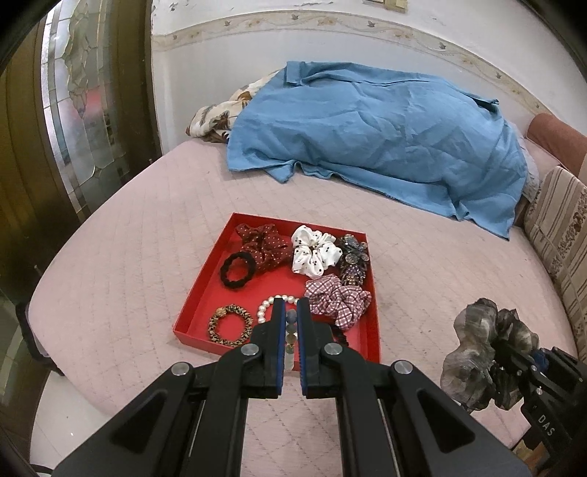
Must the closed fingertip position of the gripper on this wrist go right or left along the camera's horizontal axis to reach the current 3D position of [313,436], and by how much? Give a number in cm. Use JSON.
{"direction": "right", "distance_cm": 2.3}

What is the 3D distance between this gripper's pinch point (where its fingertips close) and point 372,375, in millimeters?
72

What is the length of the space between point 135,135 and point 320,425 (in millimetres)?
1230

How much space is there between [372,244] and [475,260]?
11.09 inches

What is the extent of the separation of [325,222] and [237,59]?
85.4 centimetres

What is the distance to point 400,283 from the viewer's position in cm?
34.5

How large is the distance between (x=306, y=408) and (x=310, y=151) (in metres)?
0.582

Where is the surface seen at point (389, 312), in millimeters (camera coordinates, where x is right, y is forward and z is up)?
(146, 302, -100)

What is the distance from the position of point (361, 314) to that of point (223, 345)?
0.599 feet

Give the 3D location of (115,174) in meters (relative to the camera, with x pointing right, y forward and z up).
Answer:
(-0.800, 0.753, 0.323)

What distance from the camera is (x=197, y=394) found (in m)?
0.057

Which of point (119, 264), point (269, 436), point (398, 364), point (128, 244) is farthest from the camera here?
point (128, 244)

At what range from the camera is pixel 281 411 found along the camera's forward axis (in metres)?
0.195

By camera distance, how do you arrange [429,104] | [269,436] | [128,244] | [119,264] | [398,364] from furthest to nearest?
[429,104] → [128,244] → [119,264] → [269,436] → [398,364]

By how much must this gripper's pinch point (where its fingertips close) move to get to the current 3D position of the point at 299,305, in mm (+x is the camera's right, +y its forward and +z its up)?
(4, -20, 5)

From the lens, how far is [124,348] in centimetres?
21.5

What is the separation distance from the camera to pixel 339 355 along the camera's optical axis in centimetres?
7.2

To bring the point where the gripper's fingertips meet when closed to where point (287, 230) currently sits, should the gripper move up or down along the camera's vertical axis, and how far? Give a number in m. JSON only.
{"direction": "up", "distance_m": 0.061}

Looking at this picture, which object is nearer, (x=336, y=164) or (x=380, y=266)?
(x=380, y=266)

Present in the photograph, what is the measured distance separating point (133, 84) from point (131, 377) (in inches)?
44.92

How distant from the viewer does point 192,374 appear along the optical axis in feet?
0.203

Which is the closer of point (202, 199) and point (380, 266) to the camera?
point (380, 266)

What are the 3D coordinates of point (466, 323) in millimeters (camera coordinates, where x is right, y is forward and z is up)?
(125, 117, -56)

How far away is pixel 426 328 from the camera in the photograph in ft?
0.921

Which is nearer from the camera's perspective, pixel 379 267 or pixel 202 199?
pixel 379 267

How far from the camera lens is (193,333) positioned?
0.247 m

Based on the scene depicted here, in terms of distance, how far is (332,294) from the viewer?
0.283 meters
